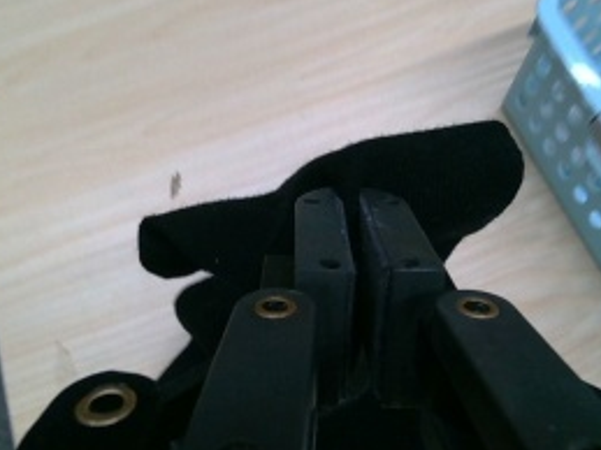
Checking: how far is the surface at (x=279, y=112) from my camera right now?
1) 0.60 metres
2) 0.15 metres
3) 0.30 metres
4) 0.08 metres
3) 0.30 metres
How far does the camera sit from the surface at (x=272, y=281)?
1) 0.06 metres
2) 0.09 metres
2) 0.09 metres
From the viewpoint of this shot, is the surface at (x=384, y=240) under 0.039 metres away?
1) Yes
2) No
2) No
